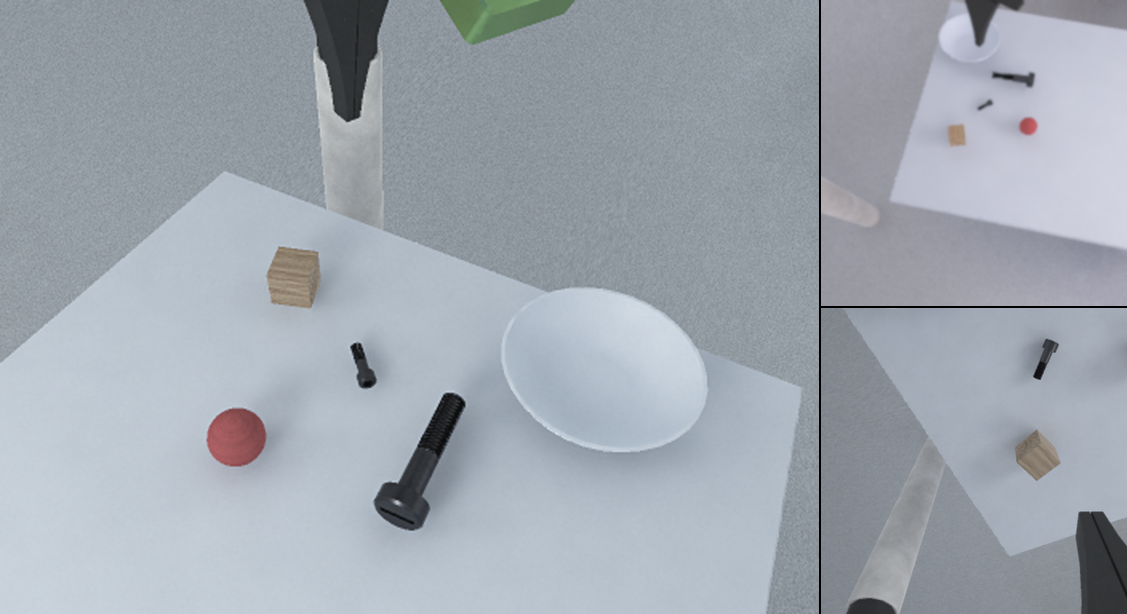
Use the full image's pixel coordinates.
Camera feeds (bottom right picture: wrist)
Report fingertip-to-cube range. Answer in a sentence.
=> The separation between the fingertips and the cube measures 20.7 centimeters.
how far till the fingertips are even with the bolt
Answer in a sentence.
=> The approach depth from the fingertips to the bolt is about 21.5 centimeters.
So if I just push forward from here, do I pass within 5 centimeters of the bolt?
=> yep
